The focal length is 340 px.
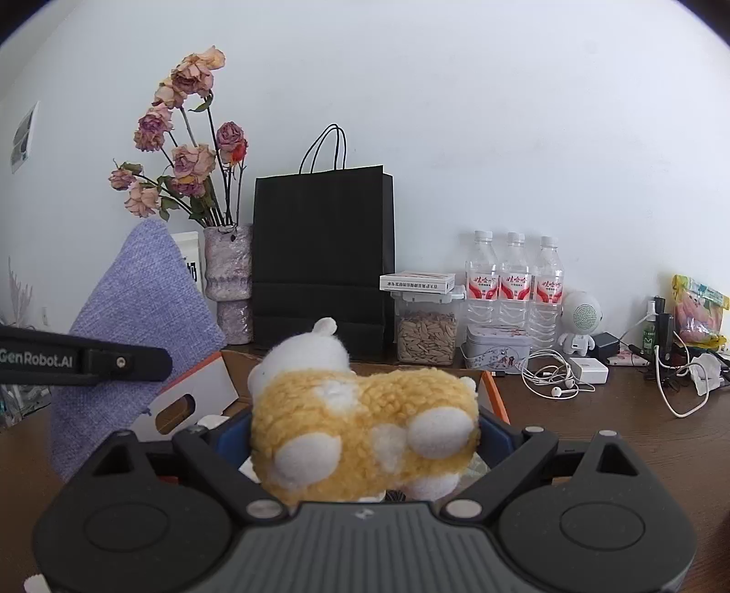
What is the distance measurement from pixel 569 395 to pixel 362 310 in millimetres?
358

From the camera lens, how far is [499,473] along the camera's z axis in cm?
6.8

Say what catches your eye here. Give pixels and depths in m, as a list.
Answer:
- yellow-and-white plush sheep (365,424): 0.109 m

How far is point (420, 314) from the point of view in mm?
548

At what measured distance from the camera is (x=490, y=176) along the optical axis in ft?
1.844

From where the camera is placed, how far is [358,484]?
104mm

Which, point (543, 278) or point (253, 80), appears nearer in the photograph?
point (543, 278)

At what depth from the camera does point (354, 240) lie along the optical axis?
1.790ft

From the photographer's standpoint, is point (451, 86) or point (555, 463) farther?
point (451, 86)

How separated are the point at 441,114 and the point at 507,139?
0.136 meters

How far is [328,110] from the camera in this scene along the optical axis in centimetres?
59.6

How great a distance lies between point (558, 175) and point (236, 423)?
2.210ft

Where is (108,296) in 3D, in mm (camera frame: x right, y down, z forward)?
(-137, -18, 142)

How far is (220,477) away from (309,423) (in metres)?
0.042

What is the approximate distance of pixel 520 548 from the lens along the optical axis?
0.043m

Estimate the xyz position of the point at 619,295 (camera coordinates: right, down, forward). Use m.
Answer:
(0.518, -0.069, 0.549)

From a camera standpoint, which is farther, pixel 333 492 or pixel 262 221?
pixel 262 221

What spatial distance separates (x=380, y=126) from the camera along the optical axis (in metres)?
0.584
